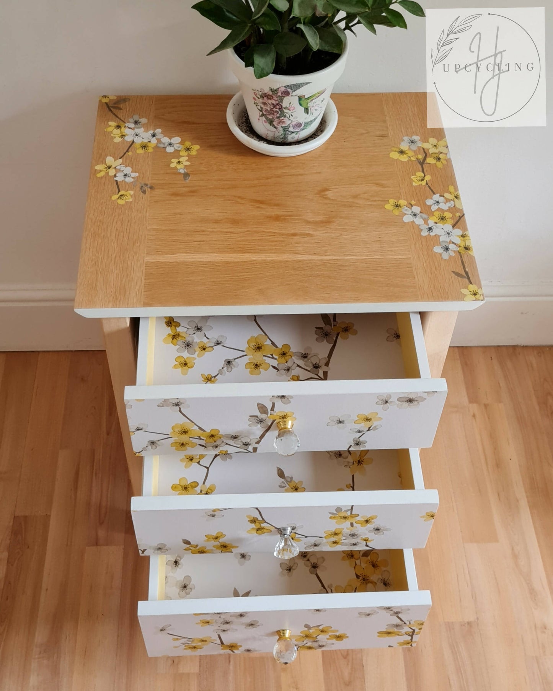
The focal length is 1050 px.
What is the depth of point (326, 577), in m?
1.34
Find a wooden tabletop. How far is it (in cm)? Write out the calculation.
Location: (271, 215)
Opposite edges: (86, 215), (465, 220)
Span in the image = sqrt((465 - 86)**2 + (220 - 215)**2) = 379 px
Actual span ~ 45.4 cm
Depth = focal length * actual span / span in the image = 1050 * 45.4 / 379 = 125.8 cm
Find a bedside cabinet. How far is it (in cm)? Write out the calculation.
Location: (278, 367)
Opposite edges: (224, 97), (283, 653)
Span in the image = sqrt((283 - 224)**2 + (653 - 97)**2) = 559 px
Actual span ~ 67.1 cm
Depth = focal length * actual span / span in the image = 1050 * 67.1 / 559 = 126.0 cm
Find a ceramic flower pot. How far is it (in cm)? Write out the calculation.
Location: (287, 99)
Opposite edges: (245, 102), (330, 95)
Span in the image = sqrt((330 - 245)**2 + (102 - 95)**2) = 85 px
Actual span ~ 10.1 cm
Depth = focal length * actual span / span in the image = 1050 * 10.1 / 85 = 124.8 cm
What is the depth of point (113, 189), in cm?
128.3
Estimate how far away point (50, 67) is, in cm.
137.3
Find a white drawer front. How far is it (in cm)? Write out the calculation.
Location: (294, 401)
Opposite edges: (131, 421), (440, 409)
Span in the image = sqrt((440 - 131)**2 + (421 - 409)**2) = 309 px
Actual span ~ 35.2 cm
Depth = focal length * actual span / span in the image = 1050 * 35.2 / 309 = 119.6 cm
